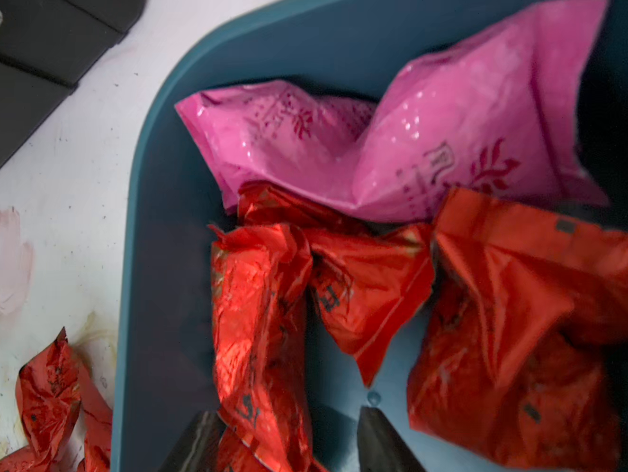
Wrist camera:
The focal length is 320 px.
jaw alignment to the red tea bag seen at (262, 311) - 0.009 metres left and 0.017 metres up.
camera-to-red tea bag seen at (262, 311) distance - 0.114 metres.
